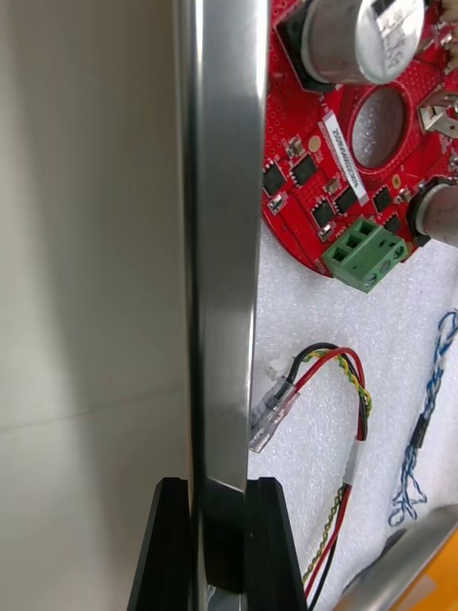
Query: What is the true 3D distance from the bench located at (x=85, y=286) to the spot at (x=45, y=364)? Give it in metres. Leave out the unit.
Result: 0.025
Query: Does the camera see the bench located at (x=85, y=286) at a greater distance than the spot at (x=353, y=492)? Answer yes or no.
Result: No.
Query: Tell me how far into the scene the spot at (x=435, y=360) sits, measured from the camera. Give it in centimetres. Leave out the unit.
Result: 22.8
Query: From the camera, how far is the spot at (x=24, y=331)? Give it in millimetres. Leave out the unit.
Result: 100
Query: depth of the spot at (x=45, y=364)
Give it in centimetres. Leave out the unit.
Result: 10.6
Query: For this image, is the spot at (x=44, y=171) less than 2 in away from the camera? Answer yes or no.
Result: No.
